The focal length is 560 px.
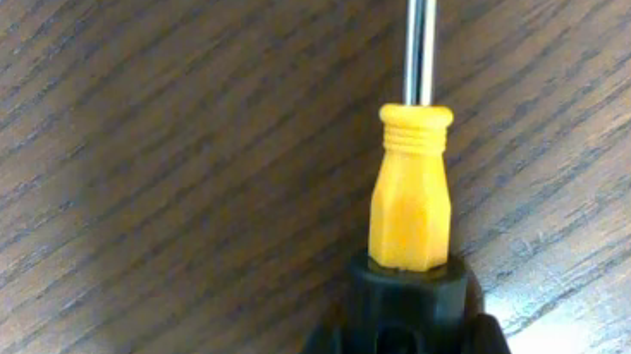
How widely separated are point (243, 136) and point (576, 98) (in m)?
0.054

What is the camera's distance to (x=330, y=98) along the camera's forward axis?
0.292 feet

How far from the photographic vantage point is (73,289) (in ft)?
0.323

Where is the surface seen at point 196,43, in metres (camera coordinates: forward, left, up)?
(0.088, 0.018, 0.021)

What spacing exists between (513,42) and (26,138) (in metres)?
0.079

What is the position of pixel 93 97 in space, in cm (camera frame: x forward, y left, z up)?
(9.0, 3.5, 1.3)

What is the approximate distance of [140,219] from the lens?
0.095 m

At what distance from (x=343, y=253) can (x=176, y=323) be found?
0.105 ft

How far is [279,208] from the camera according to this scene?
0.307 feet

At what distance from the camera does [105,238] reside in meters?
0.096

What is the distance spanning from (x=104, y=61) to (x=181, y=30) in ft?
0.044

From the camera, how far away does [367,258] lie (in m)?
0.087

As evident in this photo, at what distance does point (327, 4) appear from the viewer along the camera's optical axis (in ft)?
0.281

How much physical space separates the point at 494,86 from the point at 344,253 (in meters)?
0.037

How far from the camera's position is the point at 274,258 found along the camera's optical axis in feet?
0.315

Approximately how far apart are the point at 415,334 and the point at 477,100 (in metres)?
0.038

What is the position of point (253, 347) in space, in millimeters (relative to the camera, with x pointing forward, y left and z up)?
(100, 11, -30)

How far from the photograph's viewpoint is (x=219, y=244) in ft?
0.314
